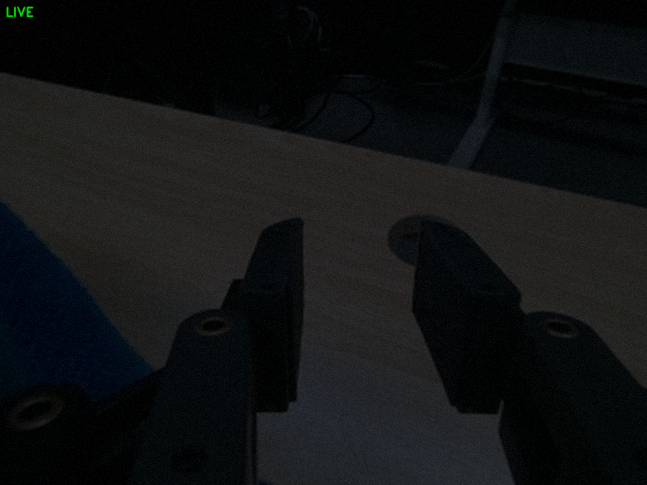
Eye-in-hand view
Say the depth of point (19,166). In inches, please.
About 14.6 in from the camera.
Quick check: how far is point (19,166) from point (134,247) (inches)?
My estimate is 6.6 in.
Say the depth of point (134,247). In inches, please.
Close to 11.6 in.
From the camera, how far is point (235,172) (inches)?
Somewhere near 13.7 in.
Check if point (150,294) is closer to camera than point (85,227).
yes
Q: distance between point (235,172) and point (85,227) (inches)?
I'd say 4.5 in.
